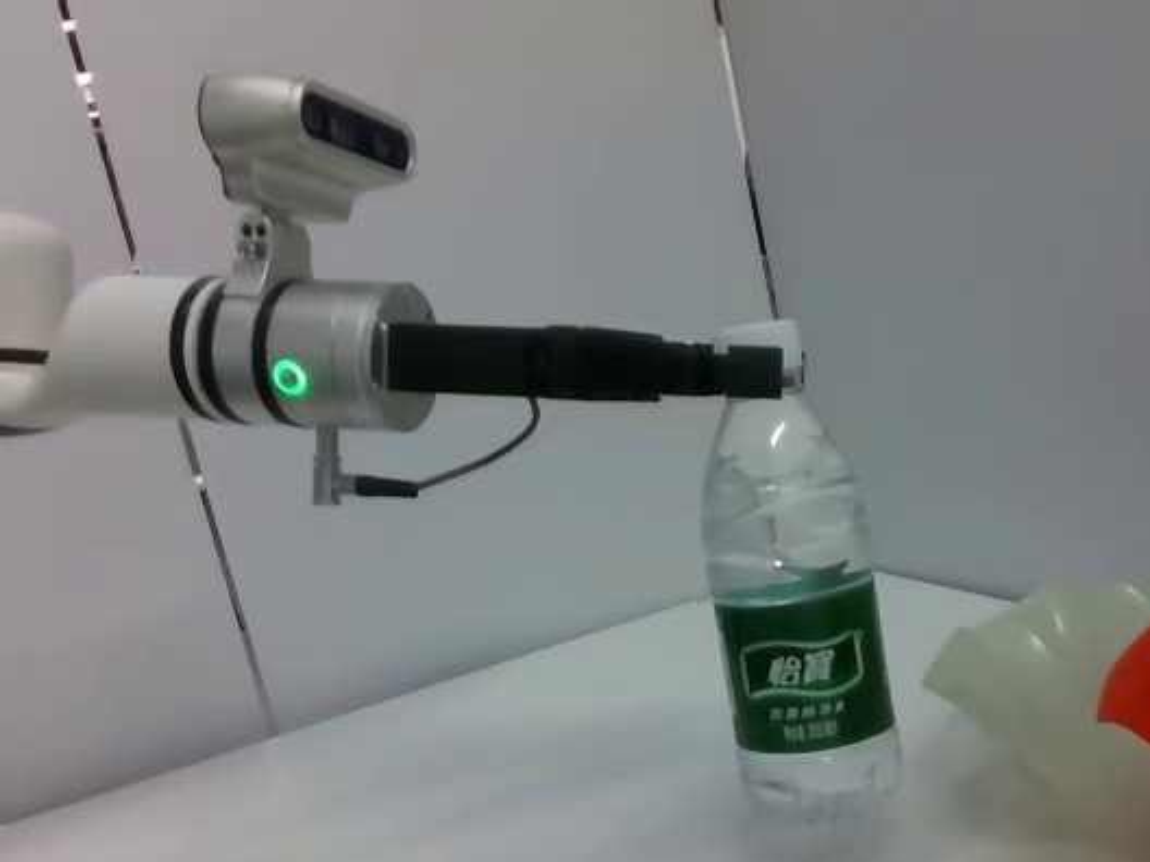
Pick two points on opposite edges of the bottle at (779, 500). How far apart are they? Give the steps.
True size ≈ 18.2 cm
Endpoints: (752, 324), (829, 823)
Size in pixels = √((829 − 752)² + (823 − 324)²) = 505 px
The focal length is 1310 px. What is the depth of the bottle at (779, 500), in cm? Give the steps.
Distance from the camera = focal length × true size / size in pixels = 1310 × 18.2 / 505 = 47.2 cm
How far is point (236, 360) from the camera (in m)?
0.479
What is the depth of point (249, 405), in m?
0.489
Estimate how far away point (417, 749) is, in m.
0.755
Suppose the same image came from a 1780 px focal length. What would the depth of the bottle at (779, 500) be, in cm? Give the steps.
Distance from the camera = focal length × true size / size in pixels = 1780 × 18.2 / 505 = 64.2 cm
